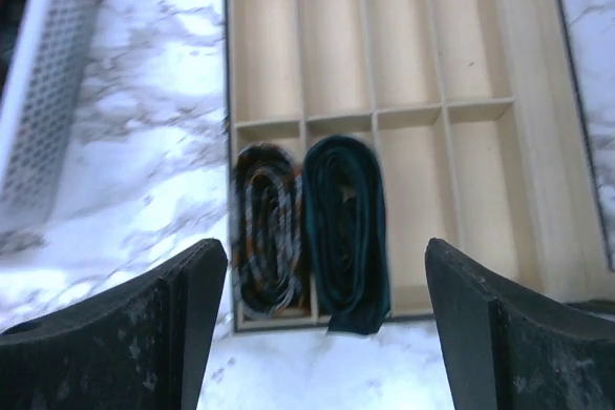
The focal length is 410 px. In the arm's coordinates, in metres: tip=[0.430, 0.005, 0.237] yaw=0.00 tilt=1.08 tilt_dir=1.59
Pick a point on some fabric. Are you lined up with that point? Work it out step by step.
Fabric: pixel (346, 229)
Going straight down, the gripper lands at: (341, 266)
Gap right in the picture ≈ 0.005 m
Gap up in the picture ≈ 0.029 m
Picture right, in the arm's axes = (cos(yaw), sin(yaw)) = (cos(0.00), sin(0.00)) = (1.000, 0.000)
Picture up, in the arm's axes = (-sin(yaw), cos(yaw)) = (0.000, 1.000)
Move = gap right * picture right + gap up * picture up = 0.005 * (1.000, 0.000) + 0.029 * (0.000, 1.000) = (0.005, 0.029) m
New position = tip + move = (0.430, 0.005) + (0.005, 0.029) = (0.435, 0.034) m
Length of the move = sqrt(0.005^2 + 0.029^2) = 0.029 m
Lined up (within 0.02 m)? 0.029 >= 0.02, so no
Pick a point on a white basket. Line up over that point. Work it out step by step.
White basket: pixel (43, 82)
Going straight down, the gripper lands at: (341, 266)
Gap right in the picture ≈ -0.243 m
Gap up in the picture ≈ 0.153 m
Picture right, in the arm's axes = (cos(yaw), sin(yaw)) = (cos(0.00), sin(0.00)) = (1.000, 0.000)
Picture up, in the arm's axes = (-sin(yaw), cos(yaw)) = (0.000, 1.000)
Move = gap right * picture right + gap up * picture up = -0.243 * (1.000, 0.000) + 0.153 * (0.000, 1.000) = (-0.243, 0.153) m
New position = tip + move = (0.430, 0.005) + (-0.243, 0.153) = (0.187, 0.158) m
Length of the move = sqrt((-0.243)^2 + 0.153^2) = 0.287 m
Lined up before the move (within 0.02 m)? 0.287 >= 0.02, so no
